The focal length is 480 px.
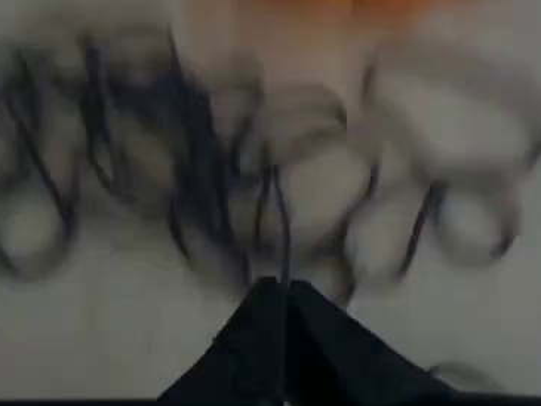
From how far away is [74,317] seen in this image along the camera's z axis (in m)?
0.144

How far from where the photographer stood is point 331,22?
0.192 meters

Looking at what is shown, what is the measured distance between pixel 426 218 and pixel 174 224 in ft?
0.276

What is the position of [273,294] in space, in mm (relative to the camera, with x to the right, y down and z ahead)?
(0, 18, 95)

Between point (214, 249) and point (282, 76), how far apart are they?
0.234 ft

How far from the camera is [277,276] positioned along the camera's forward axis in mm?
154

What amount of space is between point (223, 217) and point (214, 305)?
30 millimetres

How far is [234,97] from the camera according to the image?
17.7 centimetres

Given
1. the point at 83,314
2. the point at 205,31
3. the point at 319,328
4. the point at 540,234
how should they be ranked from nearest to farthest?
the point at 319,328, the point at 83,314, the point at 540,234, the point at 205,31

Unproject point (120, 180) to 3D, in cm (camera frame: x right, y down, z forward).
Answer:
(-5.1, -0.8, 16.1)

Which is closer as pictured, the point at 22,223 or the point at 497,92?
the point at 22,223

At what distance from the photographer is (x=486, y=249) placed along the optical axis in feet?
0.535

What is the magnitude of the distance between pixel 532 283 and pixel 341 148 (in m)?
0.076

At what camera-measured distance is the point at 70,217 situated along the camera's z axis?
0.155 m

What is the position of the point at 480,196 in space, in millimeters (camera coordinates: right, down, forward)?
(71, -2, 170)

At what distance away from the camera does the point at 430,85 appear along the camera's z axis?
0.185 metres

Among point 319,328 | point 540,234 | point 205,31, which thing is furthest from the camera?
point 205,31

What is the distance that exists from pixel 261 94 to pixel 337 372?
0.429ft

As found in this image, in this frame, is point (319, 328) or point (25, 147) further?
point (25, 147)

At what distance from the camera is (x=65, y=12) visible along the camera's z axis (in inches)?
7.31

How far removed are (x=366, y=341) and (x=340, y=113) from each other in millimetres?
117

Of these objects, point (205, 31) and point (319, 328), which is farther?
point (205, 31)

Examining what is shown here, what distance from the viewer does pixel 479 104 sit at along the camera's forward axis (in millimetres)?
184
